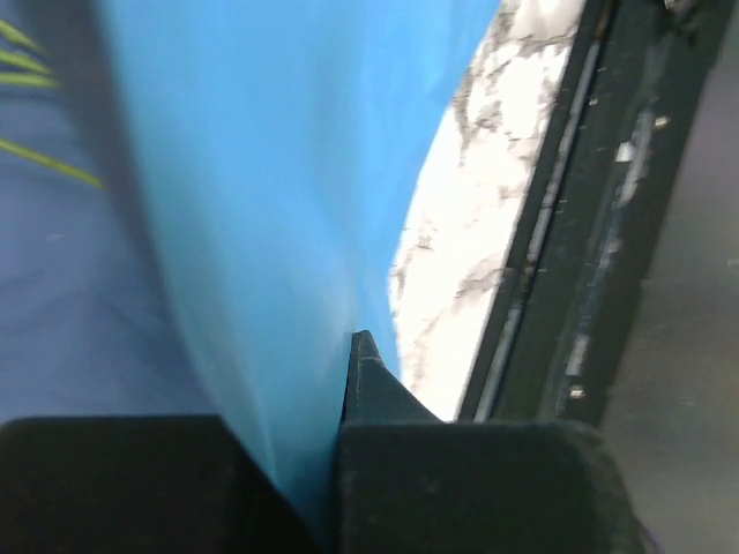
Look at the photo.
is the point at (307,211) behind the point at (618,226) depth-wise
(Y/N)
N
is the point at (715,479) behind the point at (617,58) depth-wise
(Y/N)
Y
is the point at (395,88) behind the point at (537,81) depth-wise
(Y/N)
N
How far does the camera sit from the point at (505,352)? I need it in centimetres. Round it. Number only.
35
